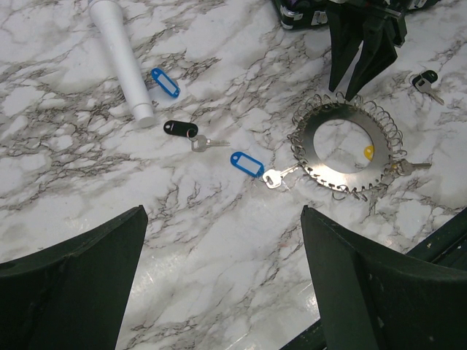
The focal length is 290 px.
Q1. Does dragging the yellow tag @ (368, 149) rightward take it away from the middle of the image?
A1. Yes.

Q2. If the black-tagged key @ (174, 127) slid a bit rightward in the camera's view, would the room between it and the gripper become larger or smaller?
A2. Smaller.

